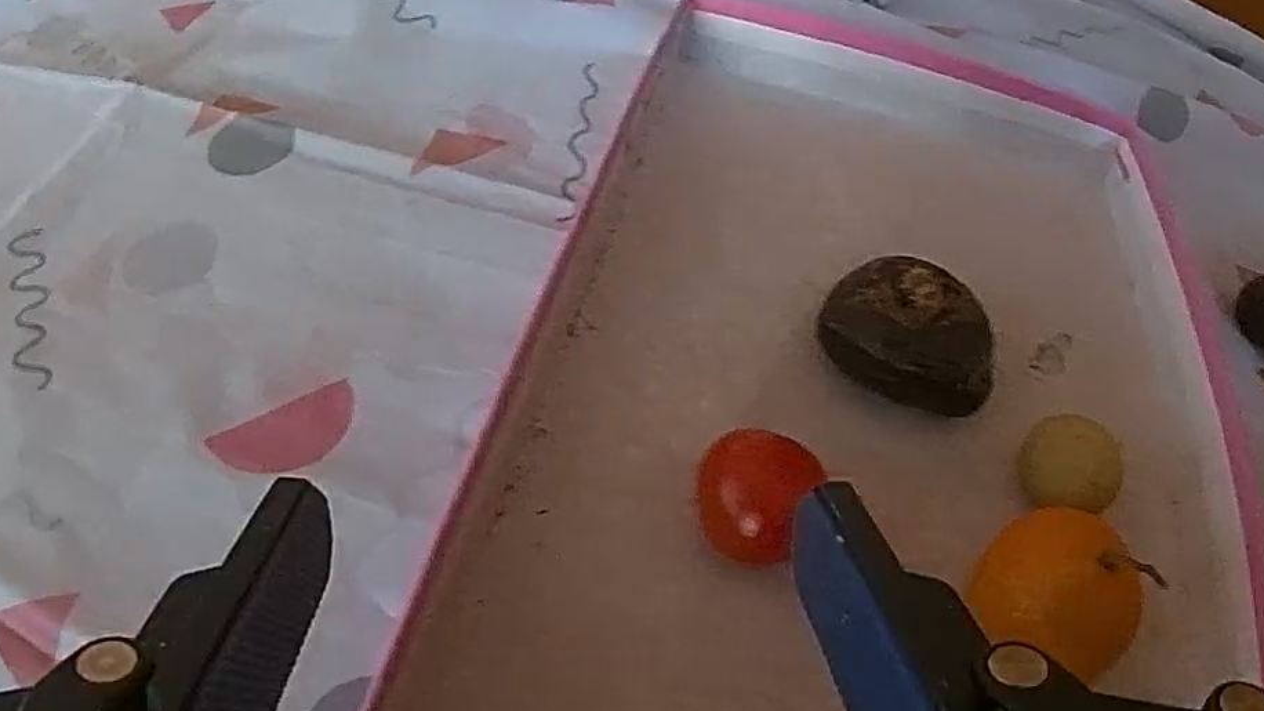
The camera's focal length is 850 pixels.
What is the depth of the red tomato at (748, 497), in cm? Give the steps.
Actual size ≈ 2.8 cm
Edges: (721, 557), (779, 433)
Size in the image = √((779 − 721)² + (557 − 433)²) = 137 px
Depth = focal length × actual size ÷ size in the image = 850 × 2.8 ÷ 137 = 17.4 cm
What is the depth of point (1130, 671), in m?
0.150
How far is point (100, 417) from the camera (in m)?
0.187
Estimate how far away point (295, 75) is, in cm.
29.6
